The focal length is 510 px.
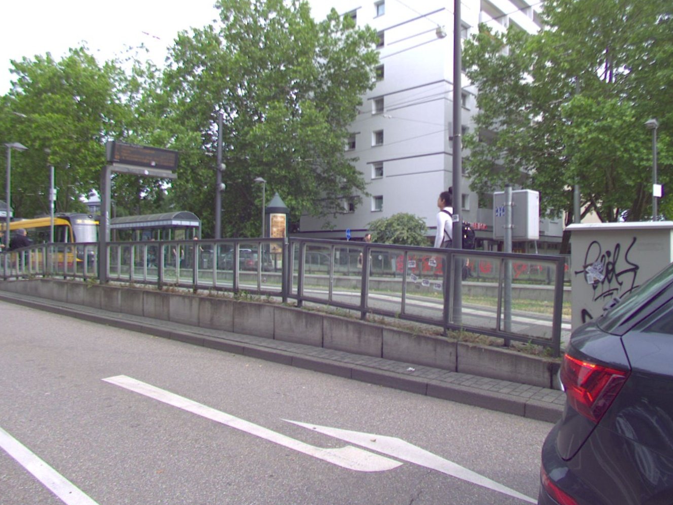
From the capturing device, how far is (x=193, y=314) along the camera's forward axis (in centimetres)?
877

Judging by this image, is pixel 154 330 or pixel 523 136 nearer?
pixel 154 330

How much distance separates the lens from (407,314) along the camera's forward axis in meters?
5.87

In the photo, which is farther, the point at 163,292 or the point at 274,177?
the point at 274,177

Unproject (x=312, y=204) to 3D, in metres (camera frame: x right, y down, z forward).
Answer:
(-1.90, -3.78, 41.23)

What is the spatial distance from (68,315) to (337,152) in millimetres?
29905

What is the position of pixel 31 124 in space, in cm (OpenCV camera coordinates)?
(-2637, -1078, 4491)

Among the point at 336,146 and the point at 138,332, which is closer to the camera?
the point at 138,332

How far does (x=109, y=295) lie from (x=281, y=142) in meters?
31.2

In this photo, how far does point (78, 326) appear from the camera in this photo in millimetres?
10216

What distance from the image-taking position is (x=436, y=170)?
129 feet

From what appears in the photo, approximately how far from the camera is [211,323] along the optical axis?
841 cm

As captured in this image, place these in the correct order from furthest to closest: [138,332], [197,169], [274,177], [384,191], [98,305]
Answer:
1. [384,191]
2. [197,169]
3. [274,177]
4. [98,305]
5. [138,332]

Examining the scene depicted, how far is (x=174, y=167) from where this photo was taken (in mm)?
12805

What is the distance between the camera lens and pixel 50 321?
10909mm

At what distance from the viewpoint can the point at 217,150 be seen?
41.4 meters

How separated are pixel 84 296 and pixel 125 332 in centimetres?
352

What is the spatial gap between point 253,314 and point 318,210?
3228 cm

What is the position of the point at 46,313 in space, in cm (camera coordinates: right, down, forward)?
(-678, 137, 1221)

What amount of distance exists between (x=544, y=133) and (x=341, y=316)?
30744 millimetres

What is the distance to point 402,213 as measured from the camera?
4149 centimetres

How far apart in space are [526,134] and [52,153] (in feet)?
136

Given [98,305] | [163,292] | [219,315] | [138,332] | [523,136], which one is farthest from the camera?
[523,136]
